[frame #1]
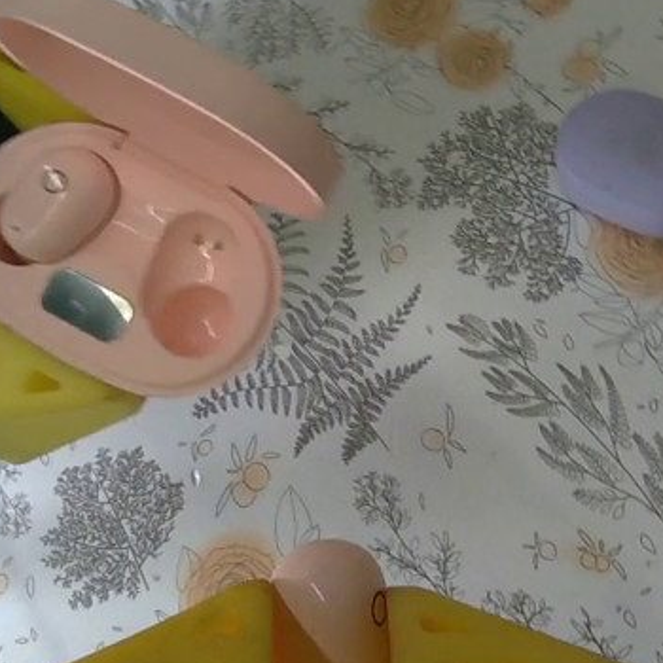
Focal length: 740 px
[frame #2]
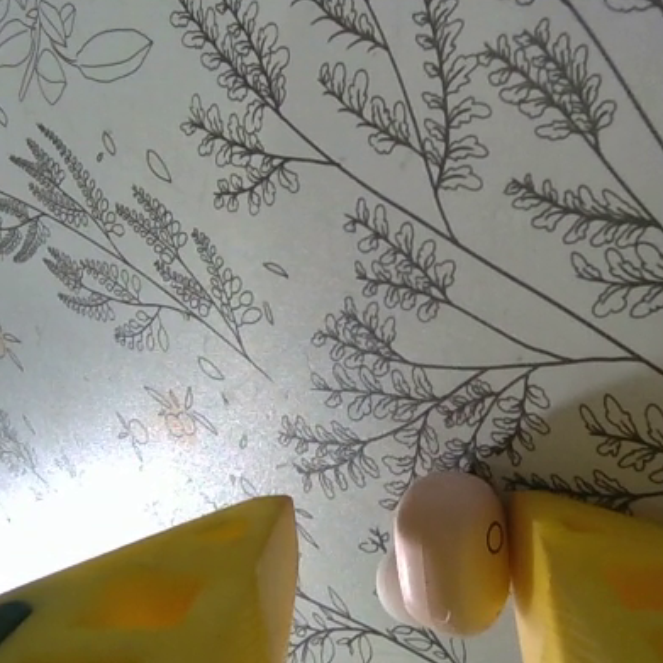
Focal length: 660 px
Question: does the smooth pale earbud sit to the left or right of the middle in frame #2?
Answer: right

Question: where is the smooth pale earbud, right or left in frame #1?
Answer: left

